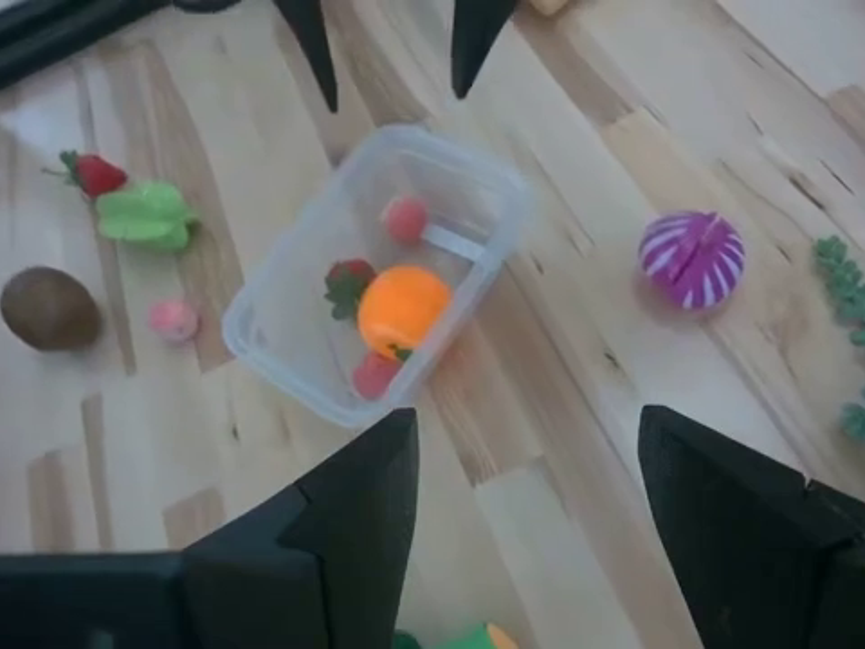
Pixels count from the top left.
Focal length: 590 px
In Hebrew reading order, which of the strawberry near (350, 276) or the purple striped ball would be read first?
the purple striped ball

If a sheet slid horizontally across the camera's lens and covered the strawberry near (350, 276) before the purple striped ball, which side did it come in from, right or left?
left

